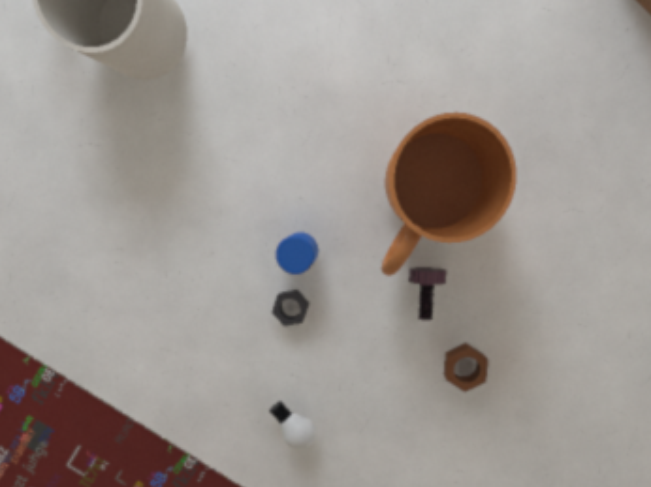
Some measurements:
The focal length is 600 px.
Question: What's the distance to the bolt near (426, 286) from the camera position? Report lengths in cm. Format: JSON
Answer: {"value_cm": 45.3}

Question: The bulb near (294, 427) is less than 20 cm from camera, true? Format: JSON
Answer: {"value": false}

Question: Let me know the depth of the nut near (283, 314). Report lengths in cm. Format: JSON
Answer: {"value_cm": 47.3}

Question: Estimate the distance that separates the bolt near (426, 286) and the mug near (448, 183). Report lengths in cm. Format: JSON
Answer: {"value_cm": 8.0}

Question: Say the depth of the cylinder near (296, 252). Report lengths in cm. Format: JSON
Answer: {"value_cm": 43.5}

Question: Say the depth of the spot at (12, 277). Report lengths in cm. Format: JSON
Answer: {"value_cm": 49.5}

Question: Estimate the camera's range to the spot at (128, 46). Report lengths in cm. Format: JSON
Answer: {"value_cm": 39.5}

